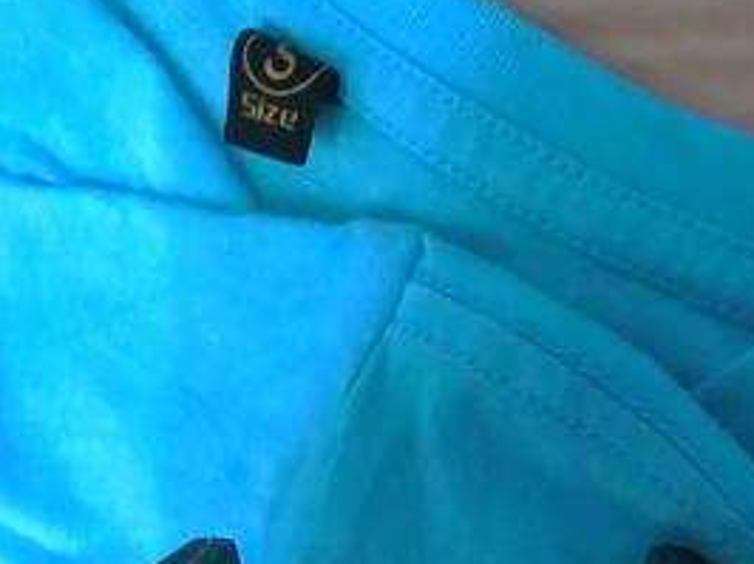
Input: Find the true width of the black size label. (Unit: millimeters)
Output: 13 millimetres
